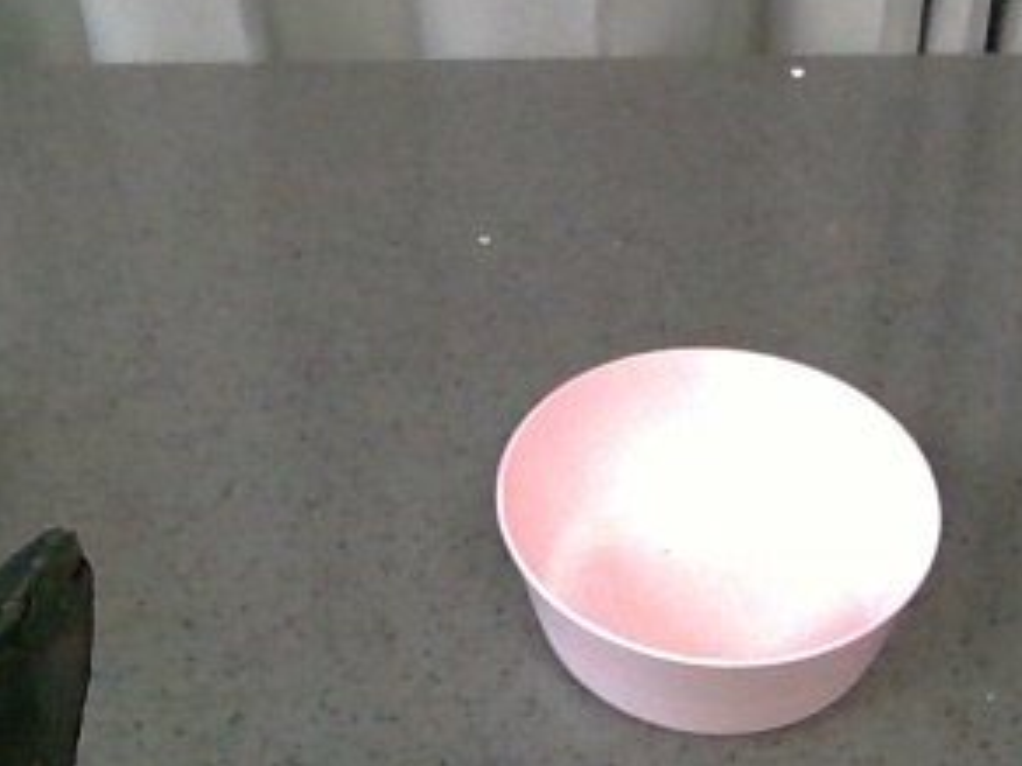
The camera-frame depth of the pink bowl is 17.1 in.
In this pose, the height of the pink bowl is 1.4 in.
